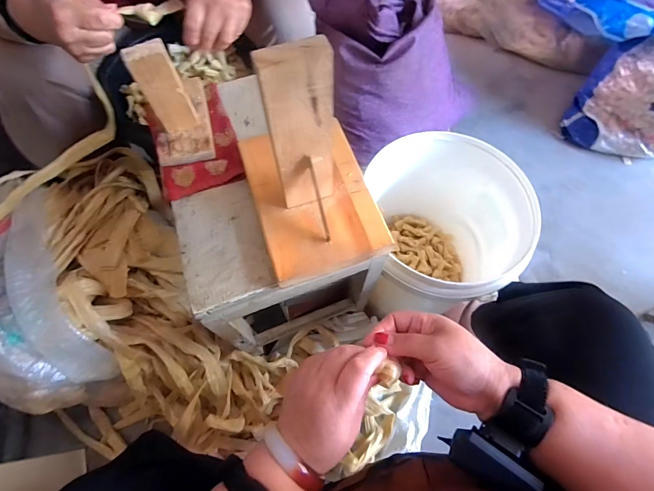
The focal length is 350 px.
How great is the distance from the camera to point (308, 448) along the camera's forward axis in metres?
0.299

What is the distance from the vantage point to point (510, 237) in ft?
2.215

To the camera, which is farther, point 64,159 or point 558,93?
point 558,93

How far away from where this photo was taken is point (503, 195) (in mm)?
646

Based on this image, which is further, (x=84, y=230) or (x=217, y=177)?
(x=84, y=230)

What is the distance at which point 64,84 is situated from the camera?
0.641 m

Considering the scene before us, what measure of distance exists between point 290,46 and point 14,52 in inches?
24.33

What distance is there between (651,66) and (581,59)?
31.2cm

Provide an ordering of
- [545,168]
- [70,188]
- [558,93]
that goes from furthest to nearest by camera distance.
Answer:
[558,93]
[545,168]
[70,188]

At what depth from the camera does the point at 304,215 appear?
42.0 cm

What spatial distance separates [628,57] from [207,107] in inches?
43.23

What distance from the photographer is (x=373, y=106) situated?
864mm

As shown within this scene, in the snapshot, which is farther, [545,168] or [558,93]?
[558,93]

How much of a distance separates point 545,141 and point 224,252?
1076 millimetres

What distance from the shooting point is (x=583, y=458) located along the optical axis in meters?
0.270

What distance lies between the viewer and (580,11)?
1007 mm

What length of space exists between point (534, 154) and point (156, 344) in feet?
3.613

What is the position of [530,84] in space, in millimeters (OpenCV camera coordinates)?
(724, -572, 1243)

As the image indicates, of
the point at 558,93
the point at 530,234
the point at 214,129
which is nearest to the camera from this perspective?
the point at 214,129

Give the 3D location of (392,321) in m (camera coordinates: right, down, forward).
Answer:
(0.067, 0.077, 0.358)

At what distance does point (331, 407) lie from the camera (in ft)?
0.957

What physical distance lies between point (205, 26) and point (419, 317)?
467mm

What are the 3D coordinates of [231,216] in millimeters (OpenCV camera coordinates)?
(-124, -38, 456)
